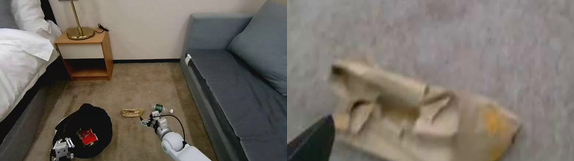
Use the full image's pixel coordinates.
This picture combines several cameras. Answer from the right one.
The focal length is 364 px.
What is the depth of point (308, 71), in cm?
41.4
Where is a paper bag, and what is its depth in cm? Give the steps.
Location: (420, 126)
Edges: (331, 85), (501, 157)
Apparent span = sqrt((501 - 331)^2 + (157 - 85)^2) = 185 px
Real span: about 16.0 cm
Depth = focal length * real span / apparent span = 364 * 16.0 / 185 = 31.5 cm
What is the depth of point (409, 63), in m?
0.41
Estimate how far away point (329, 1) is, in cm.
48.9
